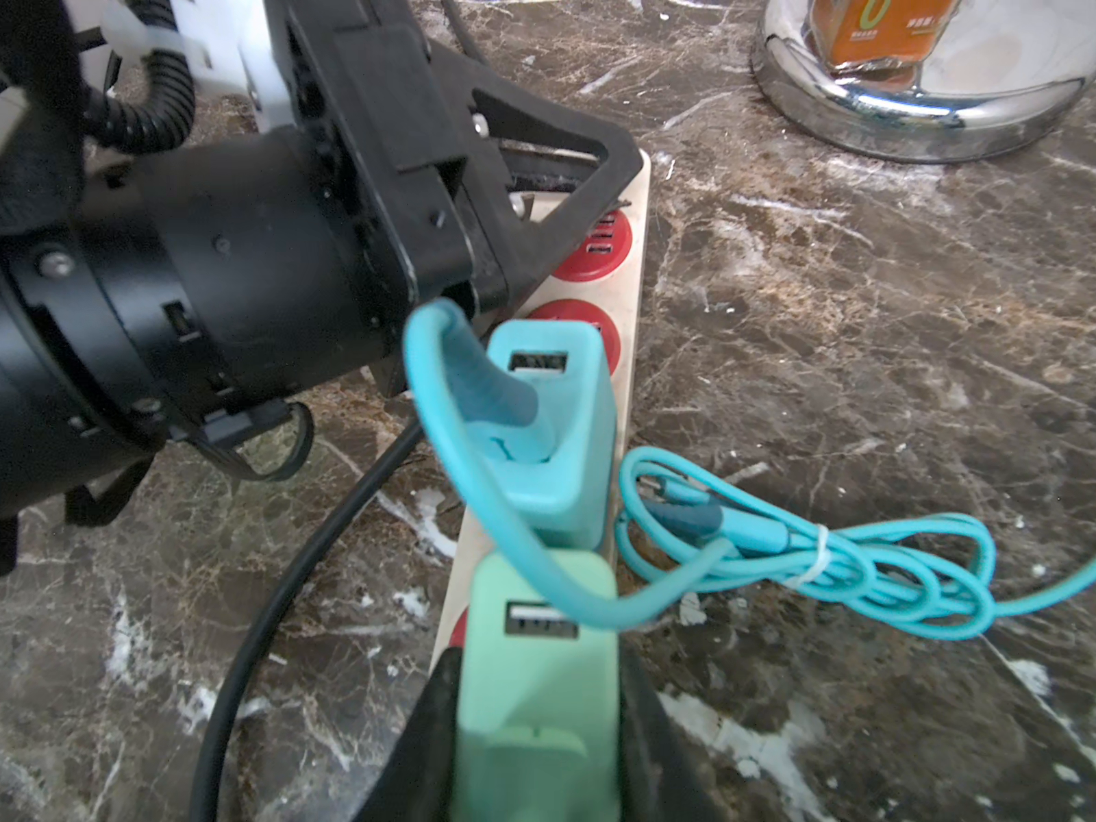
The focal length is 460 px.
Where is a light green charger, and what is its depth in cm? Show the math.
Pixel: (540, 686)
Edge pixels: (459, 686), (618, 686)
Size in the image = 618 - 459 = 159 px
Real size ≈ 2.5 cm
Distance from the camera = focal length · real size / size in the image = 460 · 2.5 / 159 = 7.2 cm
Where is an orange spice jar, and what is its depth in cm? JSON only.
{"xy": [869, 35], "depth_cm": 18.6}
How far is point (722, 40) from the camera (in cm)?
25.7
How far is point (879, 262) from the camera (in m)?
0.188
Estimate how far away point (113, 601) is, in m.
0.173
